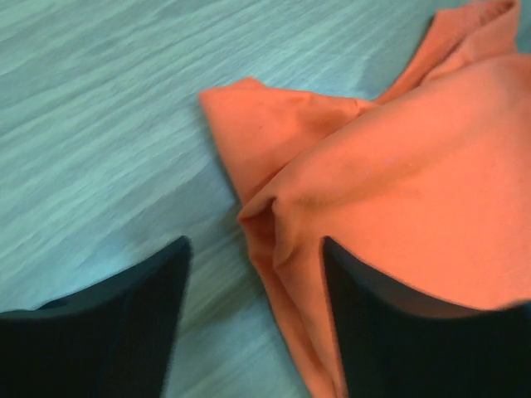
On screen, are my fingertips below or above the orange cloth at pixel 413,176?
below

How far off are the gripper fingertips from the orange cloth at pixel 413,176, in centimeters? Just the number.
9.9

